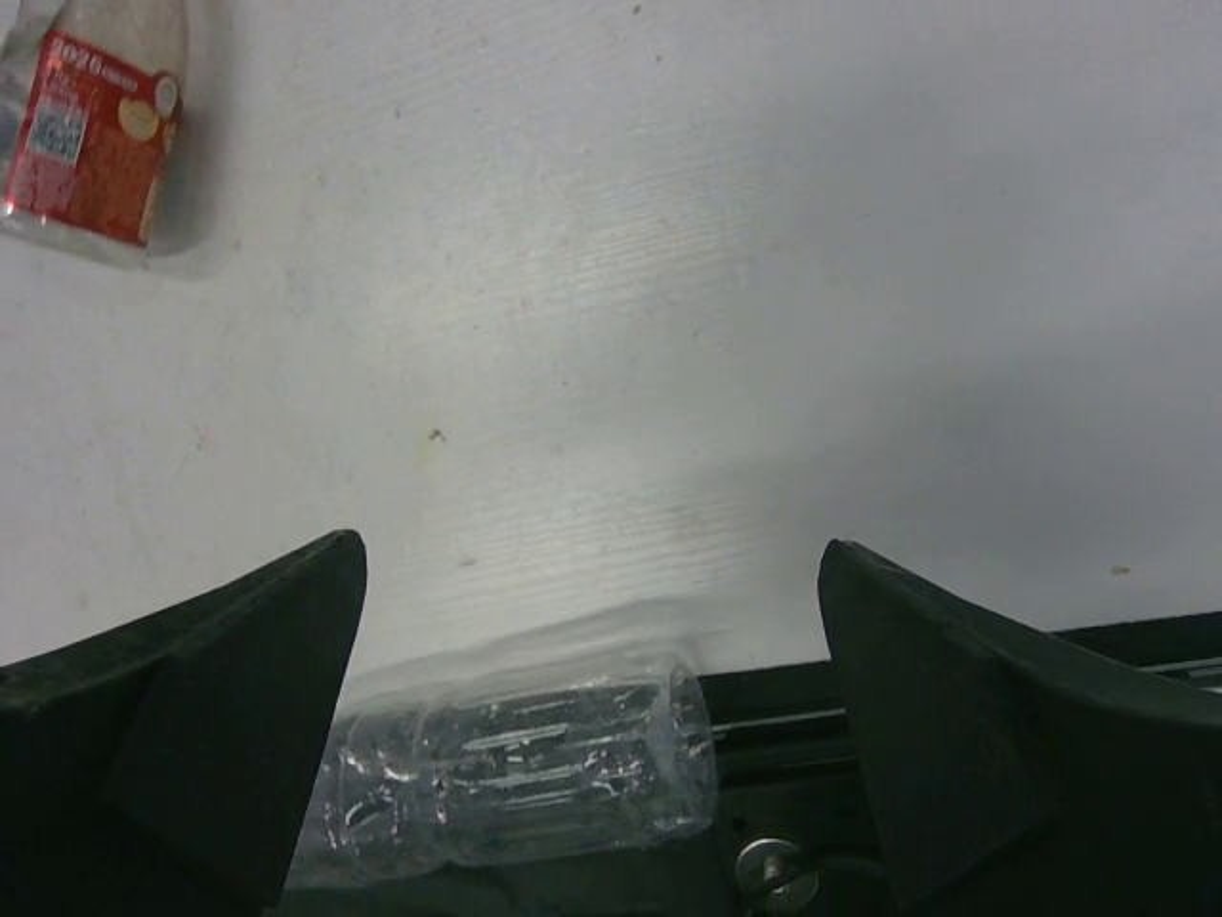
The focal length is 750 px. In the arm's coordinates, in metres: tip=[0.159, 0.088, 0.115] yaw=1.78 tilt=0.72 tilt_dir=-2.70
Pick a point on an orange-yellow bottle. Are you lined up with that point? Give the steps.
Orange-yellow bottle: at (96, 134)
Spot straight below the gripper: (663, 455)
Gap right in the picture: about -0.175 m
Gap up in the picture: about 0.102 m
Picture right, in the arm's axes = (cos(yaw), sin(yaw)) = (cos(1.78), sin(1.78)) = (-0.208, 0.978)
Picture up, in the arm's axes = (-sin(yaw), cos(yaw)) = (-0.978, -0.208)
Move = gap right * picture right + gap up * picture up = -0.175 * (-0.208, 0.978) + 0.102 * (-0.978, -0.208) = (-0.063, -0.192) m
Goal = tip + move = (0.159, 0.088) + (-0.063, -0.192) = (0.096, -0.104) m
Length of the move = sqrt((-0.063)^2 + (-0.192)^2) = 0.202 m
Lined up (within 0.02 m)? 0.202 >= 0.02, so no
